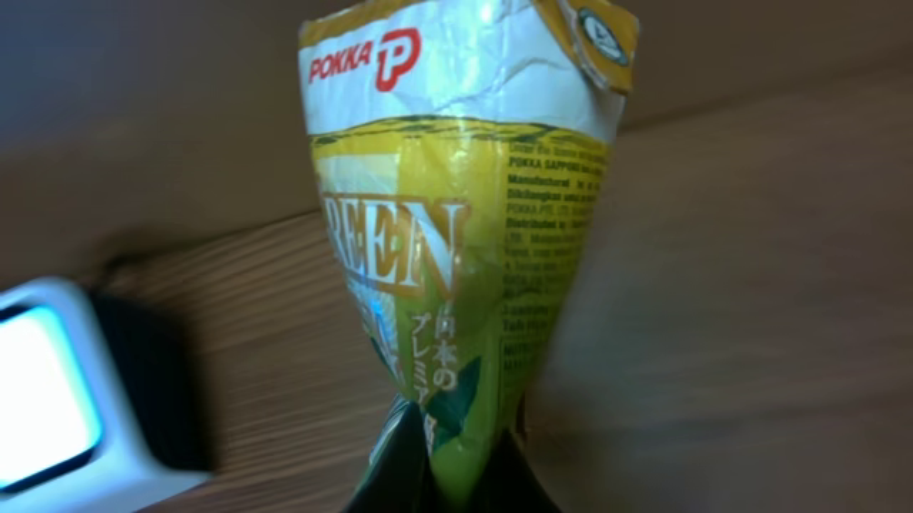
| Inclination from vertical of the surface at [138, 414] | 7° |
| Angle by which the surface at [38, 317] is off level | 15° |
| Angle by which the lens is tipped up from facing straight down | 21° |
